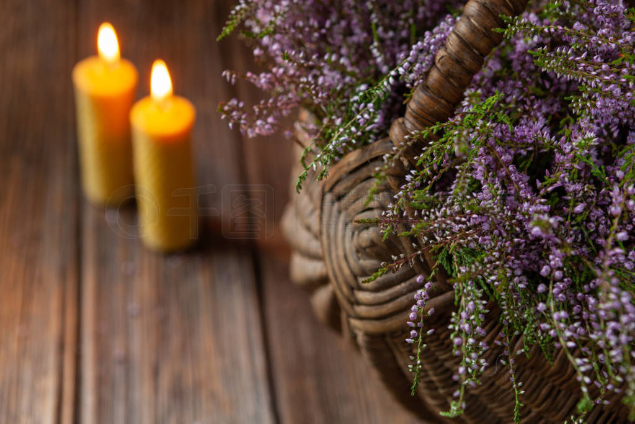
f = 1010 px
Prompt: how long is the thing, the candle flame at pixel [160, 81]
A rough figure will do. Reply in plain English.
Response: The physical length of the candle flame at pixel [160, 81] comes to roughly 0.02 m.

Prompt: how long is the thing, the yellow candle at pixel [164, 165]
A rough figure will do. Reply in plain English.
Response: The physical length of the yellow candle at pixel [164, 165] comes to roughly 0.11 m.

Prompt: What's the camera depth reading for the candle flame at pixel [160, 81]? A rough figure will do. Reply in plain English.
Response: The distance from the camera to the candle flame at pixel [160, 81] comes out to 0.58 m.

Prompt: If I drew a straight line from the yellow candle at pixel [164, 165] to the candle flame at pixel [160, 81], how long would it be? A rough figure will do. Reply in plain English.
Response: A straight line from the yellow candle at pixel [164, 165] to the candle flame at pixel [160, 81] would be 0.05 m long.

